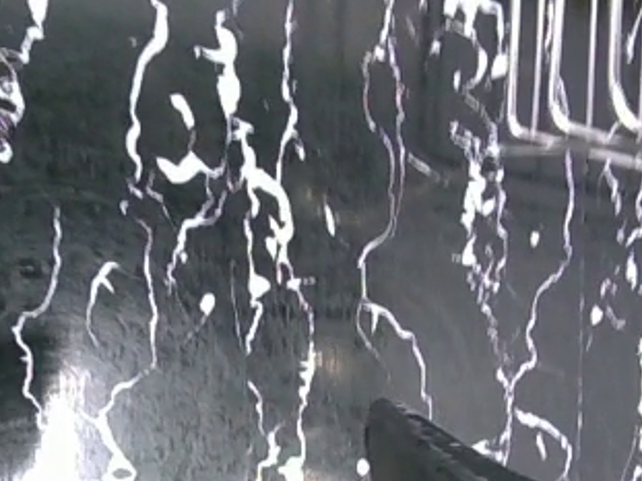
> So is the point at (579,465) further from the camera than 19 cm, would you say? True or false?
true
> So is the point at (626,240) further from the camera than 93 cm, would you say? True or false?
false
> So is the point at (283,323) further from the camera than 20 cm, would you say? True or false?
true
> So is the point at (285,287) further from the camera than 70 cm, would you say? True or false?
false
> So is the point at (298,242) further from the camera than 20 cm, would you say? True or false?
true
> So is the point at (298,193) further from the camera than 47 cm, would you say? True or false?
false
